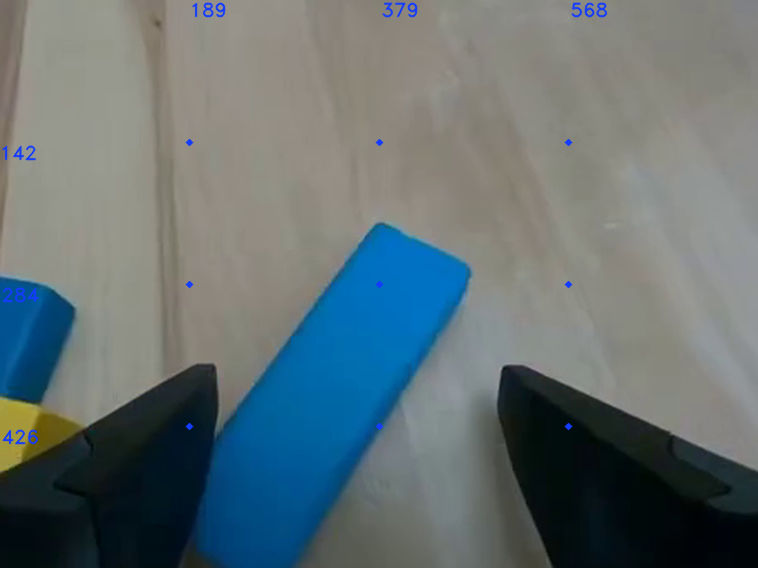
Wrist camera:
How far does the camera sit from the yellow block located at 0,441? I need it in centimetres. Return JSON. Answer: {"answer_cm": 9.7}
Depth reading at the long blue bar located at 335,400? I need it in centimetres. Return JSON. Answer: {"answer_cm": 10.5}
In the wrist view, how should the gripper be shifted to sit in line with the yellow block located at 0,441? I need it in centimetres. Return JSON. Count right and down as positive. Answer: {"right_cm": -6.5, "down_cm": 0.3}
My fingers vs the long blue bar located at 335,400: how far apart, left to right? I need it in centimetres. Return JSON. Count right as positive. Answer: {"right_cm": -0.6}
